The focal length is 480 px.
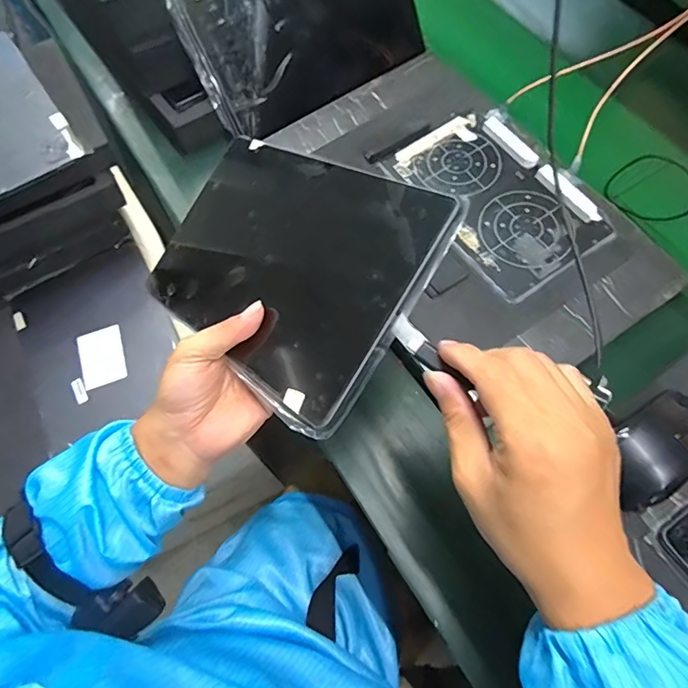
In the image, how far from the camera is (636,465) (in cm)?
36.6

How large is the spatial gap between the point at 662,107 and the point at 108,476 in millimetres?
801

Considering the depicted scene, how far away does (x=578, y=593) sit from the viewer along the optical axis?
233 millimetres

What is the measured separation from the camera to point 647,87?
0.655 m

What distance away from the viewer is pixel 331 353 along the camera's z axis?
0.313m

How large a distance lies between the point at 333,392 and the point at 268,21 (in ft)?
1.422

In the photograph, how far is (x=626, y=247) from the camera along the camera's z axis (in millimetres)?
455

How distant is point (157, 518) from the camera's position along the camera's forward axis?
1.188 feet

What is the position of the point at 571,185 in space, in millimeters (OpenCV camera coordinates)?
(223, -155, 472)

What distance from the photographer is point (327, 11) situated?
1.739 feet

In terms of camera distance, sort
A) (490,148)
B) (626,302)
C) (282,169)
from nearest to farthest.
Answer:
(282,169), (626,302), (490,148)

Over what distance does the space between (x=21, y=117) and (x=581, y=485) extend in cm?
62.3

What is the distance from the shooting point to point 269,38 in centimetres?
51.9

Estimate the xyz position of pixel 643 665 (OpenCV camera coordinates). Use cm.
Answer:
(13.5, 14.5, 21.7)

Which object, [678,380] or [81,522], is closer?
[81,522]

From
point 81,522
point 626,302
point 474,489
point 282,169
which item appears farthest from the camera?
point 626,302

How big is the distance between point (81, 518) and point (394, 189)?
0.317m

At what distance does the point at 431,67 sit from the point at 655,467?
48.0cm

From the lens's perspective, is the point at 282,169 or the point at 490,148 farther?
the point at 490,148

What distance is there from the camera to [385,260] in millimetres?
310

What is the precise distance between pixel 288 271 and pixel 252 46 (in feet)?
1.021

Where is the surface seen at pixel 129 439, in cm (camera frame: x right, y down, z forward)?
(-16.4, 7.3, 36.7)

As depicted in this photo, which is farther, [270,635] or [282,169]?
[270,635]
